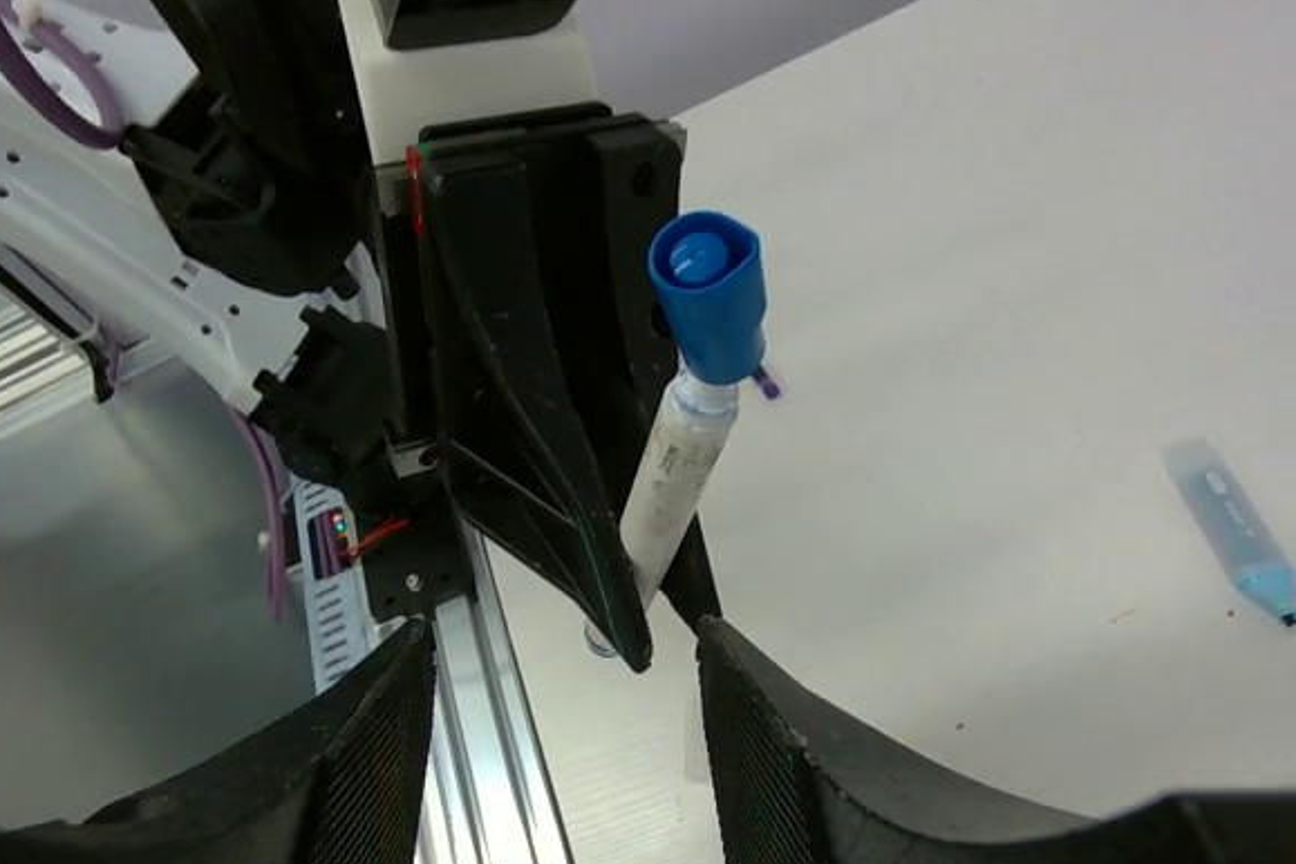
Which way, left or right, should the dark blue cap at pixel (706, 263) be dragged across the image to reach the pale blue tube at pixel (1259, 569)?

Right

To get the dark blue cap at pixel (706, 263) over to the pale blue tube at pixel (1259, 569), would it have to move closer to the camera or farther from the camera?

Farther

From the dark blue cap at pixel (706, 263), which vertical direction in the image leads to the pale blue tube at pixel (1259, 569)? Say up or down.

Down

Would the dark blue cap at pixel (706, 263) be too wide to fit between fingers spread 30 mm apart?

No

